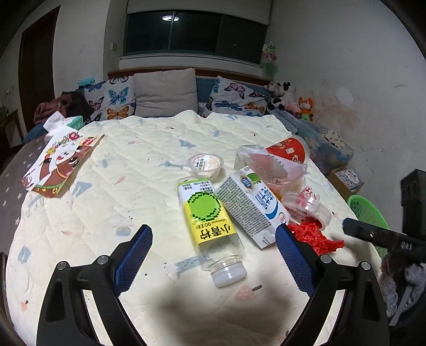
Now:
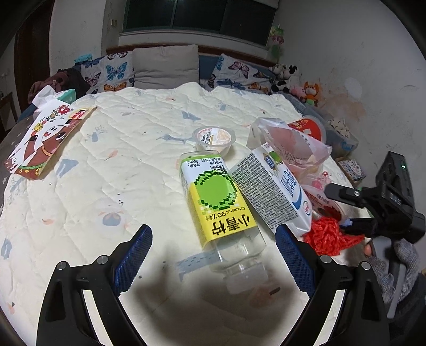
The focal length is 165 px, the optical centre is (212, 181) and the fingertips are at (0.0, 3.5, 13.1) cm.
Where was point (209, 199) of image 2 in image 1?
[198, 213]
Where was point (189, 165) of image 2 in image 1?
[184, 187]
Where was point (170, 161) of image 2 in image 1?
[169, 185]
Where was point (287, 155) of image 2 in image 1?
[268, 174]
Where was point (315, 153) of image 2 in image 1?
[290, 173]
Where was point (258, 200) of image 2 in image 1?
[238, 213]
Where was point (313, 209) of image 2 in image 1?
[292, 218]
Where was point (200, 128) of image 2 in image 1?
[194, 156]
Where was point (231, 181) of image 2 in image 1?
[216, 199]
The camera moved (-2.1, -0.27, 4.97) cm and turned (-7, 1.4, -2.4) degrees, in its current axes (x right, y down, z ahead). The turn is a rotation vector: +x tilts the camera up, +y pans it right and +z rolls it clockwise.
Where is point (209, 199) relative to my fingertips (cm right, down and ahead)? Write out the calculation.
In image 1: (198, 213)
Lens distortion: small
Corrected for the turn = (198, 213) rotated by (7, -1.4, 2.4) degrees = (193, 192)
Parallax in x = 193 - 209 = -16 px
Pixels from centre = 193 - 212 = -19 px
Depth = (focal length × move right - pixels from centre × move ahead) / parallax = (165 × (-2.1) - (-19) × 4.97) / (-16) = (-346.5 - (-94.43)) / (-16) = -252.07 / (-16) = 15.8 cm
Right of the camera = (x - centre x) × depth / focal length = (209 - 212) × 15.8 / 165 = -0.3 cm
Down from the camera = (y - centre y) × depth / focal length = (199 - 181) × 15.8 / 165 = 1.7 cm
Offset = (right, down, depth) - fingertips = (-0.3, 1.7, 15.8) - (0.0, 3.5, 13.1) = (-0.3, -1.8, 2.7) cm
Between the fingers? no
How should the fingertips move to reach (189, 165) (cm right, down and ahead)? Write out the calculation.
In image 1: (184, 187)
Lens distortion: small
Corrected for the turn = (184, 187) rotated by (7, -1.4, 2.4) degrees = (180, 166)
Parallax in x = 180 - 189 = -9 px, too small to triangulate
Estimated depth ≈ 18.4 cm
Right of the camera = (x - centre x) × depth / focal length = (189 - 212) × 18.4 / 165 = -2.6 cm
Down from the camera = (y - centre y) × depth / focal length = (165 - 181) × 18.4 / 165 = -1.8 cm
Offset = (right, down, depth) - fingertips = (-2.6, -1.8, 18.4) - (0.0, 3.5, 13.1) = (-2.6, -5.3, 5.3) cm
Between the fingers? no
